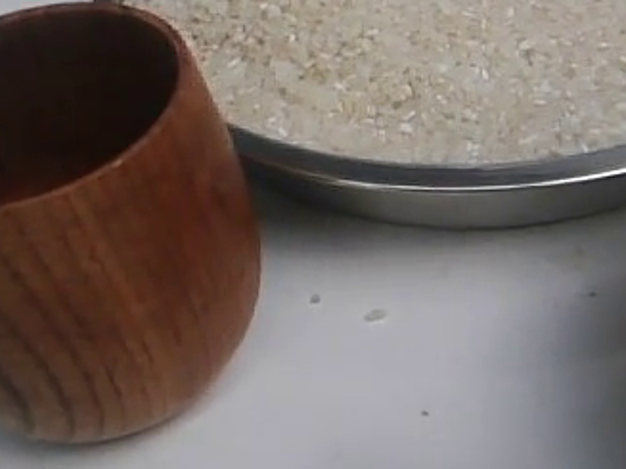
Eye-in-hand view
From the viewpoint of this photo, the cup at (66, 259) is 16.5 centimeters away.
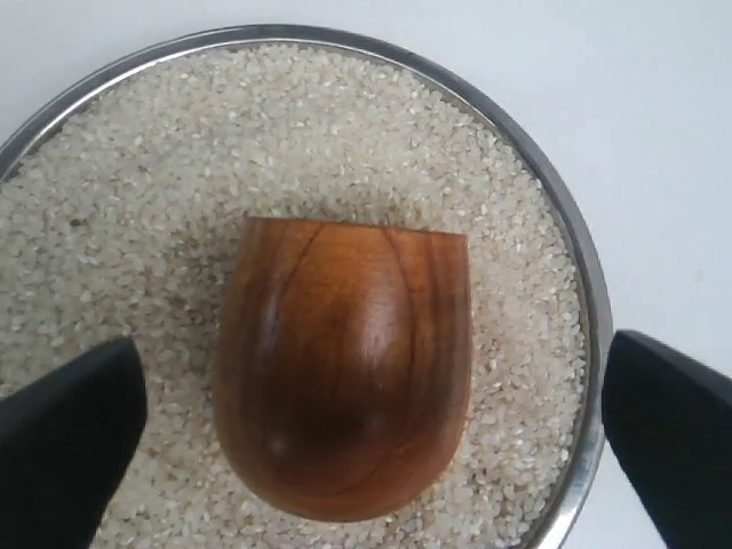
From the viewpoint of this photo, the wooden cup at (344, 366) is 13.0 centimeters away.
